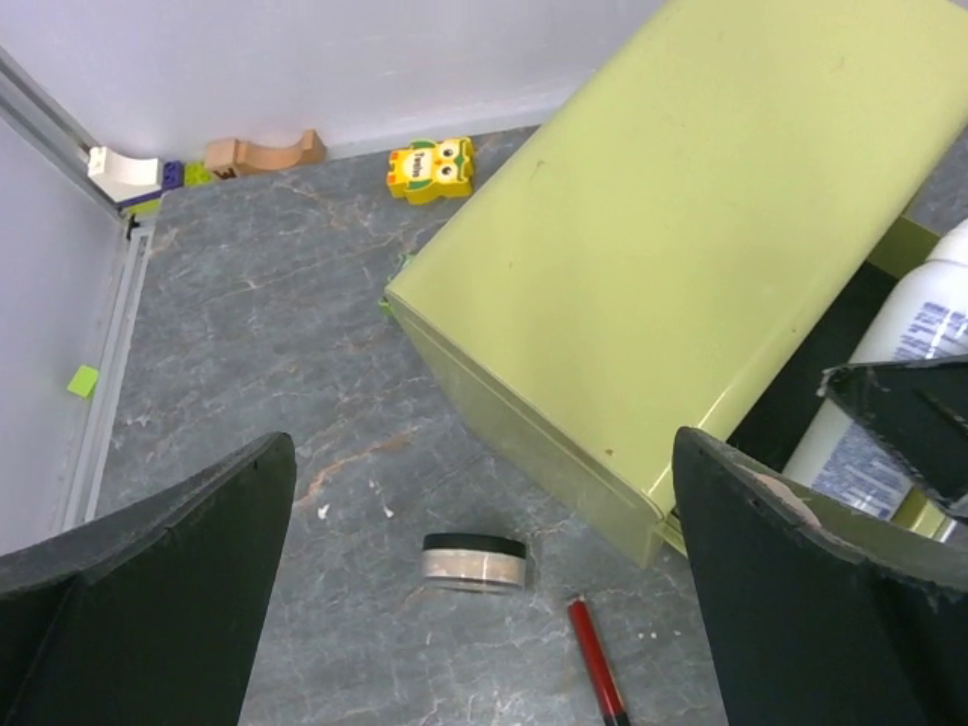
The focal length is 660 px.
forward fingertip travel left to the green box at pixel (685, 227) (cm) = 13.7
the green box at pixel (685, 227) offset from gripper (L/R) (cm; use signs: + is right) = +8.5
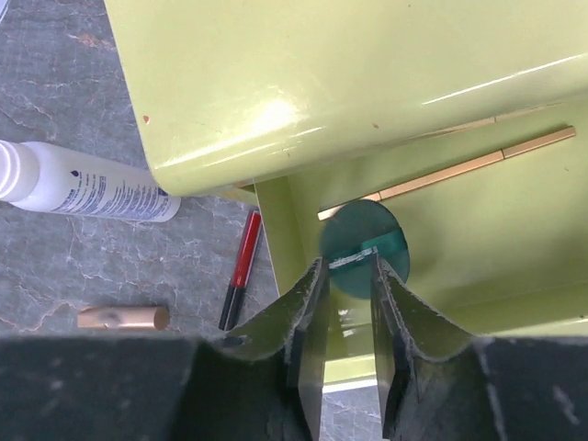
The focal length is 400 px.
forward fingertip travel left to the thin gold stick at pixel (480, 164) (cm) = 8.8
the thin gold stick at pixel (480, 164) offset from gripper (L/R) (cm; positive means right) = +7.5
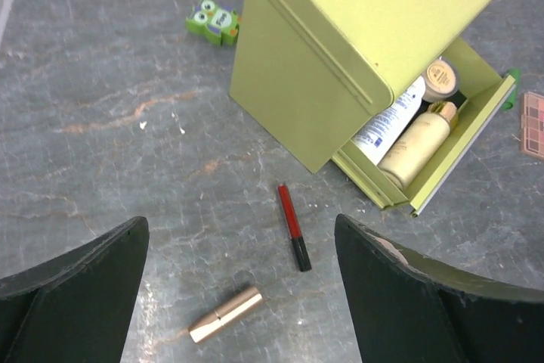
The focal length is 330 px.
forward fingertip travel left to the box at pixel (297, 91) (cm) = 18.7
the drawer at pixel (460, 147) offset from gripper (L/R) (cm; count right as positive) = +24.7
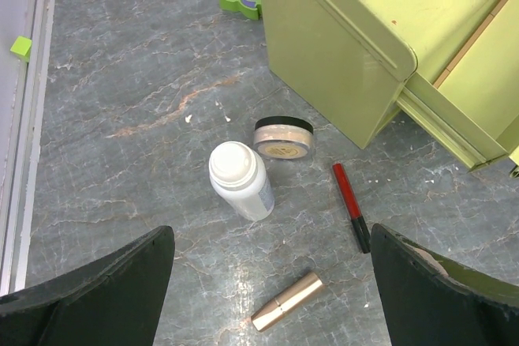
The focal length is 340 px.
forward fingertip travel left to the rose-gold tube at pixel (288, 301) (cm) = 5.0
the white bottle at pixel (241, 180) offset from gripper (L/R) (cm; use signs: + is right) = -2.1
